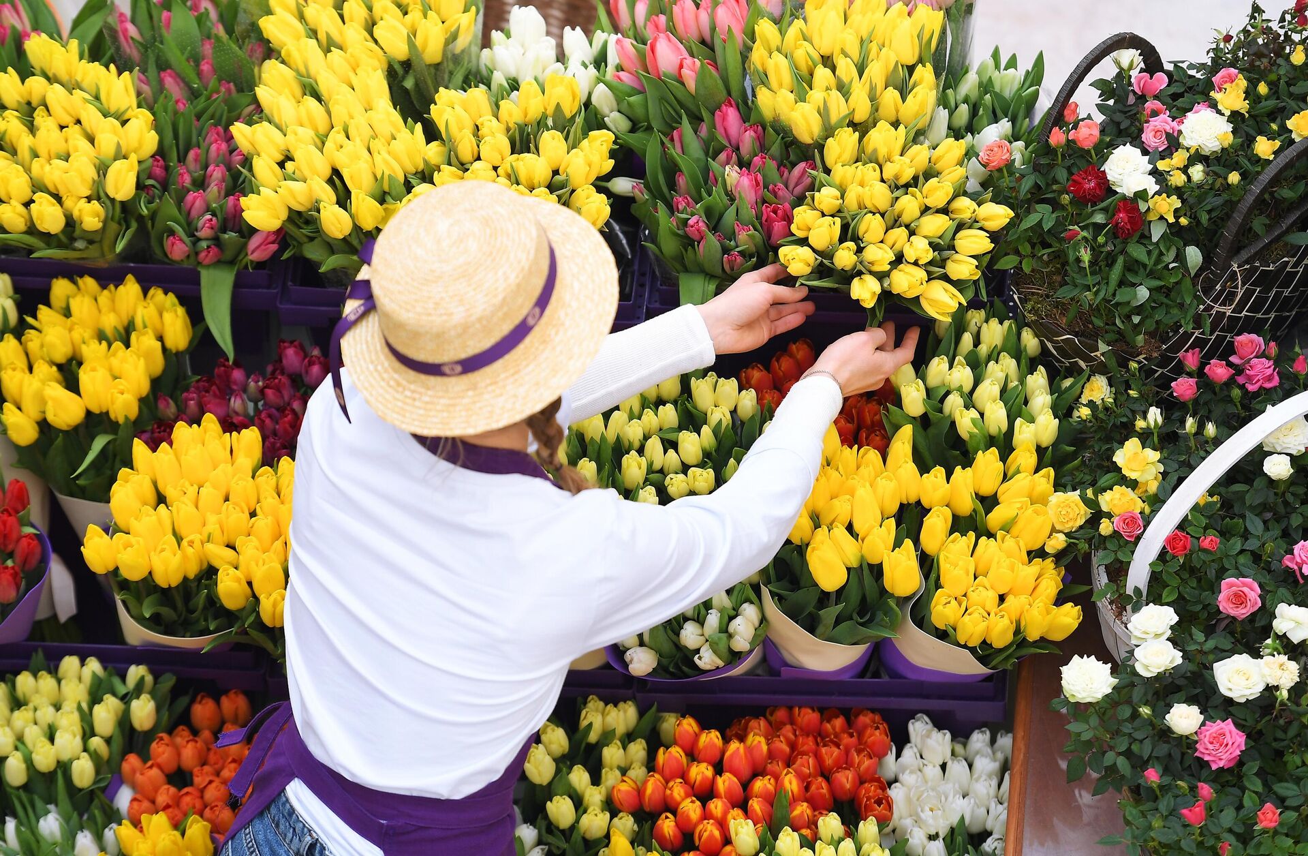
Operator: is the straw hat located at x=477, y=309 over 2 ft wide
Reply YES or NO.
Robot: NO
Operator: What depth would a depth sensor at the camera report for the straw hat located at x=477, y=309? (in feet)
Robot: 6.3 ft
